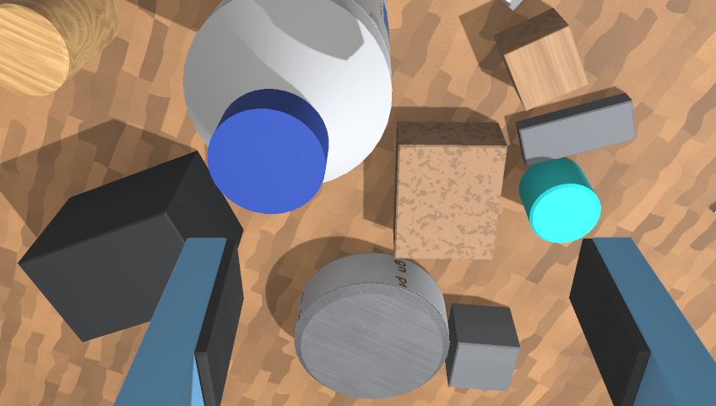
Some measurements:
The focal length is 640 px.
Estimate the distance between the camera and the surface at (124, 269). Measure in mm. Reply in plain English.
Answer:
Roughly 294mm.
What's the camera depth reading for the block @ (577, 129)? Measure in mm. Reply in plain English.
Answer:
The depth is 306mm.
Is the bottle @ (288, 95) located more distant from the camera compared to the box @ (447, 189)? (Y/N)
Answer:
N
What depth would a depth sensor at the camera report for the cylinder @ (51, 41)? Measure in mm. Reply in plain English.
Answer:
Roughly 240mm from the viewpoint.
